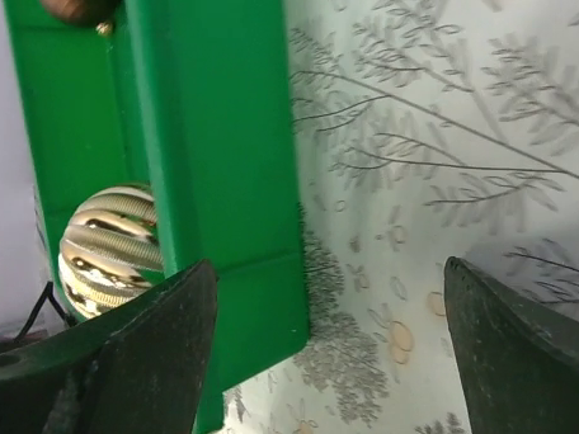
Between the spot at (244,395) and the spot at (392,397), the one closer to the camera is the spot at (392,397).
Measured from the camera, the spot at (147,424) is 97 millimetres away.
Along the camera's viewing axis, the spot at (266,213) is 196 millimetres out.
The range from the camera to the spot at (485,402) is 108 millimetres.
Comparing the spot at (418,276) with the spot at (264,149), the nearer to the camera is the spot at (418,276).
